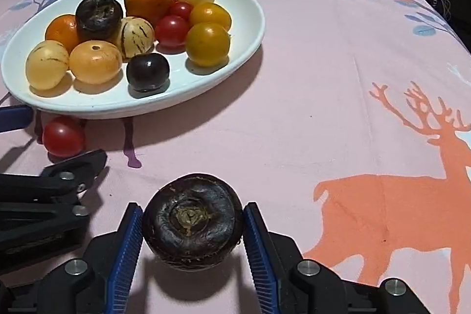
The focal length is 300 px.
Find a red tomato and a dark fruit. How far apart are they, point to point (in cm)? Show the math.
Red tomato: pixel (62, 133), depth ≈ 19.2 cm
Dark fruit: pixel (192, 221), depth ≈ 11.6 cm
Difference in the image plane ≈ 9.6 cm
Depth difference = 19.2 − 11.6 = 7.6 cm
Straight-line distance = √(difference in the image plane² + depth difference²) = √(9.6² + 7.6²) = 12.2 cm
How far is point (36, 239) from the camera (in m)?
0.102
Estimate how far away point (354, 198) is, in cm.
16.6
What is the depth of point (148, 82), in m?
0.219
